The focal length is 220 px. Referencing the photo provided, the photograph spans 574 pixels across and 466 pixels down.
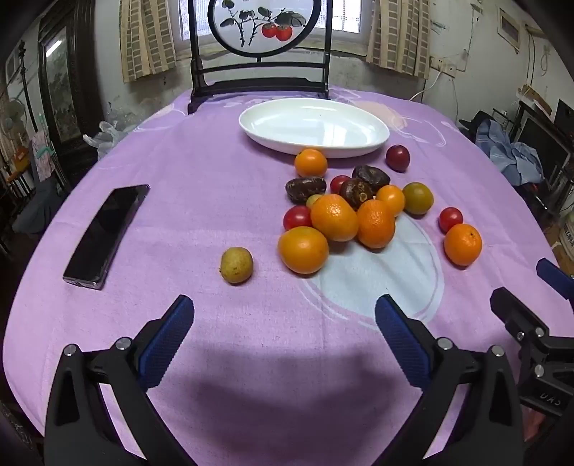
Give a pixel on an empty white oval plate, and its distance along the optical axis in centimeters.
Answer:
[314, 126], 36.8 centimeters

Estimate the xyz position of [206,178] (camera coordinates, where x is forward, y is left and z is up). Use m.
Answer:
(0.265, 0.099, 0.074)

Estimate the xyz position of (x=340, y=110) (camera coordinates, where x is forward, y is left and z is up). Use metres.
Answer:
(0.400, -0.119, 0.265)

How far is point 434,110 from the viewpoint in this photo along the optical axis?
527mm

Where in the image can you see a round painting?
(263, 25)

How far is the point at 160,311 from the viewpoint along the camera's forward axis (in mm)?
155

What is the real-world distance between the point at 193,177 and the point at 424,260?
0.290 meters

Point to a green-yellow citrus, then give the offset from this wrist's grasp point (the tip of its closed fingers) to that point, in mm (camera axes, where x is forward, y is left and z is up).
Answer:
(418,198), offset (80, -149, 77)

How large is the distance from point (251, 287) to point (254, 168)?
16.7 cm

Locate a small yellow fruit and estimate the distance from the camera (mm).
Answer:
(236,265), 163 mm

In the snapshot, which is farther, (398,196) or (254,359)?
(398,196)

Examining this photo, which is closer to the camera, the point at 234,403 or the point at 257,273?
the point at 234,403

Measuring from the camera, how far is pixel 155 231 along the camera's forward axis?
210 mm

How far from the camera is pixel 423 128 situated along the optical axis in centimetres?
40.6

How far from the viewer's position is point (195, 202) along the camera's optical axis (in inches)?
9.32

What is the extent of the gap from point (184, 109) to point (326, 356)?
611 mm

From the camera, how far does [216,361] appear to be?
0.435ft

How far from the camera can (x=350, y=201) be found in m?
0.206

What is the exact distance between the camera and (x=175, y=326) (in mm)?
87

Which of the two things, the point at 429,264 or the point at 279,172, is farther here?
the point at 279,172

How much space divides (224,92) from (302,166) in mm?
436

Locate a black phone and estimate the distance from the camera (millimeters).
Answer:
(106,235), 196 millimeters
